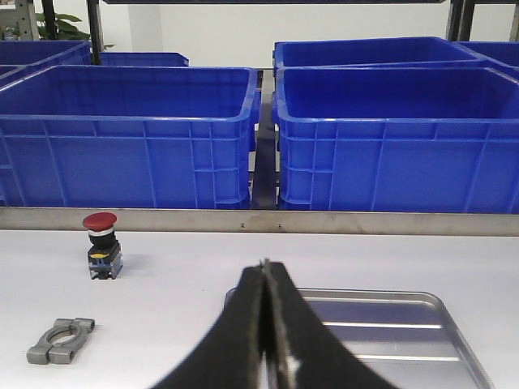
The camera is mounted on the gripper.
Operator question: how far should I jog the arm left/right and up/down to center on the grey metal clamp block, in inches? 7 inches left; 8 inches down
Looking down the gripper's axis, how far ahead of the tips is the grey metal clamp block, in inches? 7 inches
